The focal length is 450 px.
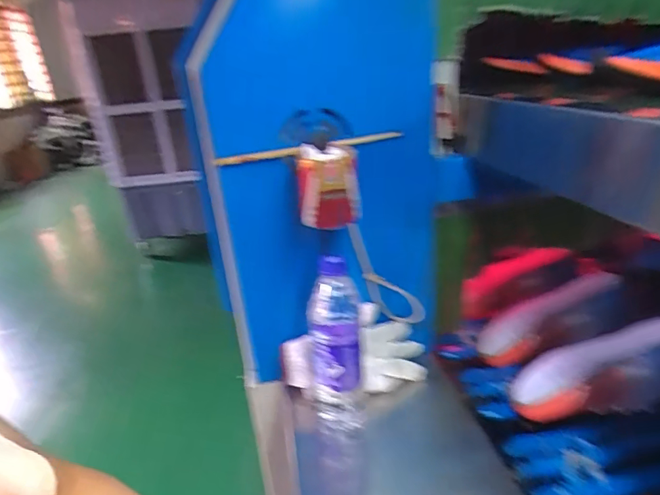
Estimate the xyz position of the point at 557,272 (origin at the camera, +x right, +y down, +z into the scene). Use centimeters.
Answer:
(41.1, 4.6, 80.6)

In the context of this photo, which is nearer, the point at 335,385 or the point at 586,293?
the point at 335,385

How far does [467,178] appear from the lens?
602mm

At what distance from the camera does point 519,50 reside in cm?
67.7

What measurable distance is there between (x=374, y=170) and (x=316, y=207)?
115 millimetres

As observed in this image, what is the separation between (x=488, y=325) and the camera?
76.1cm

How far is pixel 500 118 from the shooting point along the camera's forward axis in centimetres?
54.1

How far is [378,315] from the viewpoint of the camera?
65.4 centimetres

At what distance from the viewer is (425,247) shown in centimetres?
70.6

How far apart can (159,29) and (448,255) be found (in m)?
2.33

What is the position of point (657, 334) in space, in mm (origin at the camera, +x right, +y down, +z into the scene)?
(442, 118, 604)

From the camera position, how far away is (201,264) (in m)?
2.59

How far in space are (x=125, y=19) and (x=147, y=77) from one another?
1.042ft

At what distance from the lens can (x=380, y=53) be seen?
456 millimetres

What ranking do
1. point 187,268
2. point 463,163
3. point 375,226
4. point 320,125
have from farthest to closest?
1. point 187,268
2. point 375,226
3. point 463,163
4. point 320,125

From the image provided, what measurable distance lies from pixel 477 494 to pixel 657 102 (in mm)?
452

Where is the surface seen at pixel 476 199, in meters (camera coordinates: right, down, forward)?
(0.203, -0.066, 0.618)

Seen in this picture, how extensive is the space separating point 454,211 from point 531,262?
0.30 m

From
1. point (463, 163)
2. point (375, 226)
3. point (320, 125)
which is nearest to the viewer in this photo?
point (320, 125)

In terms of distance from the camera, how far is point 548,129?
54.5 cm

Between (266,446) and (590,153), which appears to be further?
(266,446)

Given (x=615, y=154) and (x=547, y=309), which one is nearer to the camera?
(x=615, y=154)

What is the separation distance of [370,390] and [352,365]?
12.5cm
